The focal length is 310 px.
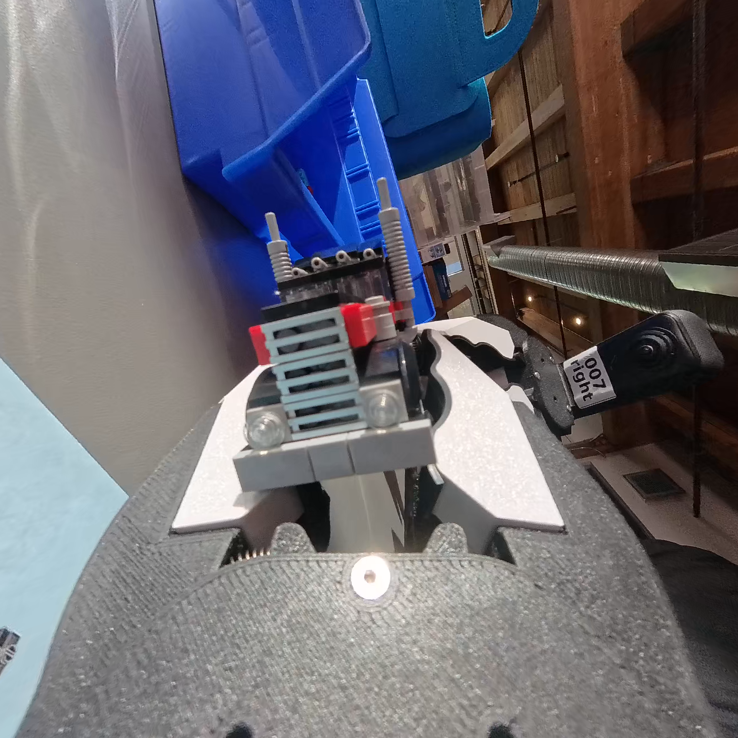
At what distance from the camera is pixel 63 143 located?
0.098m

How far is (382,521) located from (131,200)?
0.981 feet

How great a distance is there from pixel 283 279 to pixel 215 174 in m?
0.107

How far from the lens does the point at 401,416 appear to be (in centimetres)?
5.8

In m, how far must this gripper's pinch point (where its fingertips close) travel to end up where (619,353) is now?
0.175

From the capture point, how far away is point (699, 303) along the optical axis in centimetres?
190.5

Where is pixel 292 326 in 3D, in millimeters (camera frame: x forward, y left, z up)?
(65, 16, 9)

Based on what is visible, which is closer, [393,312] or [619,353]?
[393,312]

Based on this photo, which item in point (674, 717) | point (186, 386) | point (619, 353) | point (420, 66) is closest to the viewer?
point (674, 717)

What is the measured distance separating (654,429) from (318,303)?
5.259 meters

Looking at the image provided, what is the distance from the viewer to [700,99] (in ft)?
6.194

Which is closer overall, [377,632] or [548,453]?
[377,632]

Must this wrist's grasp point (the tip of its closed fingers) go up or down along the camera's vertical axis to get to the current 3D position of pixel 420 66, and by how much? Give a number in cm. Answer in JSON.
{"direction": "up", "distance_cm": 38.5}

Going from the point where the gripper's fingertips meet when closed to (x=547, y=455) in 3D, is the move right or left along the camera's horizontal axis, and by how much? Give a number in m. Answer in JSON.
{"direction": "right", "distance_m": 0.044}

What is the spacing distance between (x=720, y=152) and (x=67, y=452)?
3791 millimetres

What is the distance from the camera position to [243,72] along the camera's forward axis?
0.459 ft

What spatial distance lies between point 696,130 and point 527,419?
316.6 centimetres

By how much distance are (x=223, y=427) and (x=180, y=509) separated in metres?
0.024

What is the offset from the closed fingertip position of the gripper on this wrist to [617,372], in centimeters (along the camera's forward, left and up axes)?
(5.6, -16.7, -1.8)

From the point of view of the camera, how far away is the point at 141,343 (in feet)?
0.344

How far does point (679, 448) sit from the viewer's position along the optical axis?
11.963 feet

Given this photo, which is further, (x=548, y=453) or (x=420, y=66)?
(x=420, y=66)

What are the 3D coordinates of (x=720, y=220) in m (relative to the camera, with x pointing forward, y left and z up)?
(2.530, -2.872, 1.217)

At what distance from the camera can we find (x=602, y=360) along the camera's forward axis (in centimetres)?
21.7

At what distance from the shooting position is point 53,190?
91 millimetres

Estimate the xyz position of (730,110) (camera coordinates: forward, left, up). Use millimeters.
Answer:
(2276, -2657, 1897)

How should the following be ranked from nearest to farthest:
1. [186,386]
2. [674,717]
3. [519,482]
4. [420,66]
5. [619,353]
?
[674,717] < [519,482] < [186,386] < [619,353] < [420,66]
